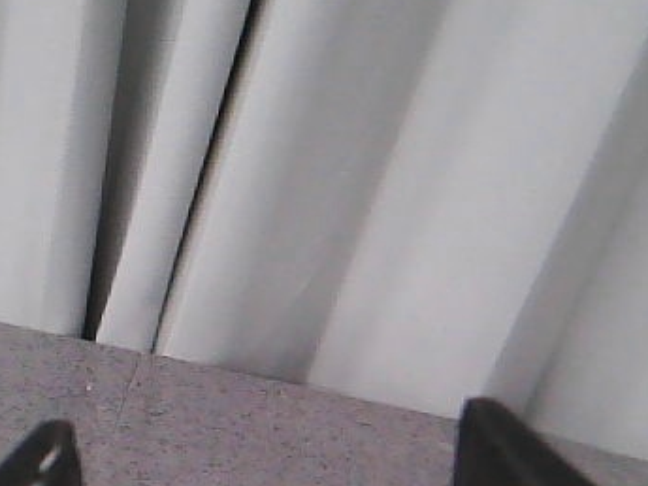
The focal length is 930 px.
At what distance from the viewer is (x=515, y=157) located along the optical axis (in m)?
0.60

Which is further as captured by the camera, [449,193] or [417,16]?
[449,193]

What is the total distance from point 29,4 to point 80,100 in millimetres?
63

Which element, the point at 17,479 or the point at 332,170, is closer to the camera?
the point at 17,479

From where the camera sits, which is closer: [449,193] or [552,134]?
[552,134]

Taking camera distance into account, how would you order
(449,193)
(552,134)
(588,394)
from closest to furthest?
(552,134)
(449,193)
(588,394)

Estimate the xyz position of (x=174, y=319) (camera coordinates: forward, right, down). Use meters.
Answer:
(0.643, -0.105, 0.053)

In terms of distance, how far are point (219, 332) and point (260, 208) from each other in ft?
0.34

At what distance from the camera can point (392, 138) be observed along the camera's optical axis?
62.3 centimetres

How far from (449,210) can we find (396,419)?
15.3 centimetres

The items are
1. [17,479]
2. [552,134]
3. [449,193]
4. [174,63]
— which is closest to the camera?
[17,479]

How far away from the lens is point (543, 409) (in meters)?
0.73

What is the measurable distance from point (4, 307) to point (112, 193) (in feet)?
0.39

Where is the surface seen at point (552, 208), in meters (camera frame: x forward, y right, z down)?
(0.602, 0.145, -0.022)

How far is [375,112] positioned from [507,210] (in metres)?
0.11

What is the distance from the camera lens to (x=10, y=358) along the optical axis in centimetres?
61.1

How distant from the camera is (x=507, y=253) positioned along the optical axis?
24.58 inches

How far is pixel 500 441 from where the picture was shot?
0.10 metres

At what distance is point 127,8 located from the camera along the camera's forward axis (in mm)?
560

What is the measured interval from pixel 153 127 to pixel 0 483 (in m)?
0.50

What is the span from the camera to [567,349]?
70.3 centimetres

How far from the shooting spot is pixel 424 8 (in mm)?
578

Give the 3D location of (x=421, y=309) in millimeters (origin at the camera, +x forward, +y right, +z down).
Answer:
(665, 68, 47)
